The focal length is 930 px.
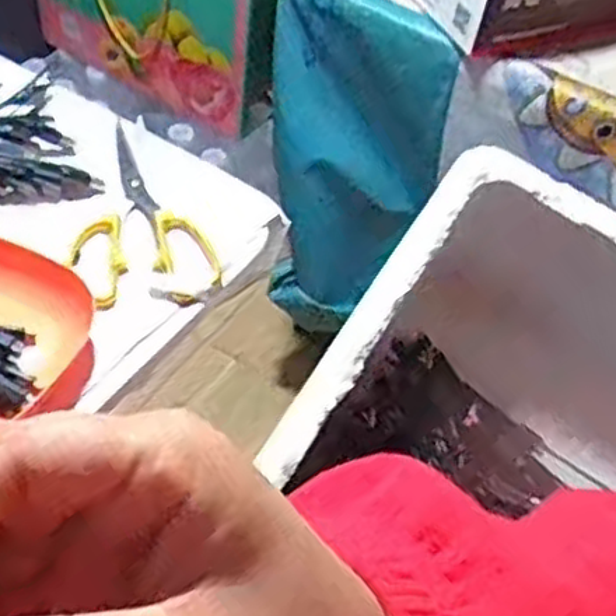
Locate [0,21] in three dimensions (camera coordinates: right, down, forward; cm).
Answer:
(-37.6, -35.0, 111.2)

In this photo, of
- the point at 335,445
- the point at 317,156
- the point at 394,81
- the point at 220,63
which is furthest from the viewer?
the point at 220,63

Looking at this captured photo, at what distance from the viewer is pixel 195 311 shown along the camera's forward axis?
1.894 ft

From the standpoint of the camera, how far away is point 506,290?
782 mm

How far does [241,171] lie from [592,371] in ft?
1.67

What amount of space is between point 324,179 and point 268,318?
292mm

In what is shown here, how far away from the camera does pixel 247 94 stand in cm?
105.0

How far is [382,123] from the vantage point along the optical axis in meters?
0.85

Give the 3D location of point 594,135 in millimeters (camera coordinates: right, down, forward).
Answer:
(223, -135, 744)

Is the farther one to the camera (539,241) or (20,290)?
(539,241)

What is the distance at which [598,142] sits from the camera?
74.6cm

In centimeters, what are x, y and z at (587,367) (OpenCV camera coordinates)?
(23.4, 5.0, 80.0)

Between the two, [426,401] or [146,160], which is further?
[426,401]

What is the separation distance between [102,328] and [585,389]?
1.497 feet

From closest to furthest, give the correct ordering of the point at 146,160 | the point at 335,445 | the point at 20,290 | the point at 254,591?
the point at 254,591 → the point at 20,290 → the point at 146,160 → the point at 335,445

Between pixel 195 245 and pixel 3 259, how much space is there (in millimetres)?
125

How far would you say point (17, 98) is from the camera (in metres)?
0.67

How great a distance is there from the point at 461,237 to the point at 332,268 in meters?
0.23

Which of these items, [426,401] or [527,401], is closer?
[426,401]

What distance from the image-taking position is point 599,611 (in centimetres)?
32.3

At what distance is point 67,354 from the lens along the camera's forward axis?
1.776 ft

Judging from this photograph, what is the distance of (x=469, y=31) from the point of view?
29.07 inches

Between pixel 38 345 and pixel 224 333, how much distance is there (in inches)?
25.53
